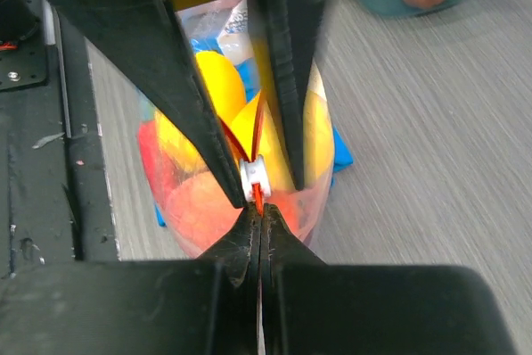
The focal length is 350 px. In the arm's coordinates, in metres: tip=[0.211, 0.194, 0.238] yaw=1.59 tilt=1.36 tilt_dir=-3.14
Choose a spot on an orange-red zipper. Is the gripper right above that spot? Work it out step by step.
Orange-red zipper: at (257, 193)
Going straight down, the gripper lands at: (262, 213)
Error right in the image ≈ -0.003 m
Error up in the image ≈ 0.002 m
Image right, in the arm's axes = (cos(yaw), sin(yaw)) = (cos(1.59), sin(1.59)) = (-0.019, 1.000)
Image up, in the arm's axes = (-sin(yaw), cos(yaw)) = (-1.000, -0.019)
Move = error right × image right + error up × image up = -0.003 × (-0.019, 1.000) + 0.002 × (-1.000, -0.019) = (-0.002, -0.003) m
New position = tip + move = (0.211, 0.194) + (-0.002, -0.003) = (0.209, 0.191) m
Distance to move = √((-0.002)² + (-0.003)²) = 0.004 m
Lined up (within 0.02 m)? 0.004 < 0.02, so yes
